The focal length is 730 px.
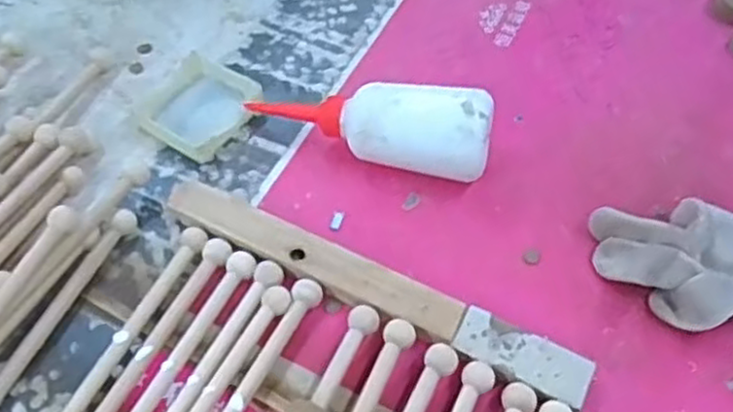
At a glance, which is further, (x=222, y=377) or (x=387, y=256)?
(x=387, y=256)

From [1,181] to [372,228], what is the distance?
24.6cm

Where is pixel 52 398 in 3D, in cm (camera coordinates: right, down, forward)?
(-18.8, 11.5, 43.6)

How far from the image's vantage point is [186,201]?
0.492 meters

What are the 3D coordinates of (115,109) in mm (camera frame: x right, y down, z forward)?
(-193, -74, 562)

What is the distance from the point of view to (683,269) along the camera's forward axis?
447mm

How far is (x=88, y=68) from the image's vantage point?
1.891 feet

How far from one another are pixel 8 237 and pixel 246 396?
19.3cm

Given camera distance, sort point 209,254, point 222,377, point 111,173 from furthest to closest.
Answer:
1. point 111,173
2. point 209,254
3. point 222,377

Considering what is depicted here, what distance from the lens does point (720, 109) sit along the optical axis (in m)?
0.558

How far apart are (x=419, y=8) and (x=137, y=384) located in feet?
1.242

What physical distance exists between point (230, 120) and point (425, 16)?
0.626ft

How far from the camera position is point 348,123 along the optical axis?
50.5 cm

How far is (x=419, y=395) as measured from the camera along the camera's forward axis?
416mm

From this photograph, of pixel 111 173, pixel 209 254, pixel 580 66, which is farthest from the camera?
pixel 580 66

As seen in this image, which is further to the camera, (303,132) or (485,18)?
(485,18)

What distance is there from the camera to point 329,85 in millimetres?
575

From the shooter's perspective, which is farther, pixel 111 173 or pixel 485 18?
pixel 485 18

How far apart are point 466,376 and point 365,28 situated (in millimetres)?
313

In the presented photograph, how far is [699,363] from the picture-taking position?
0.443 meters

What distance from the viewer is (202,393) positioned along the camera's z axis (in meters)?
0.428

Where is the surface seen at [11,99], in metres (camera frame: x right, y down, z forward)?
(-0.274, -0.082, 0.564)

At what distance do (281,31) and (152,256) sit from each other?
0.740ft
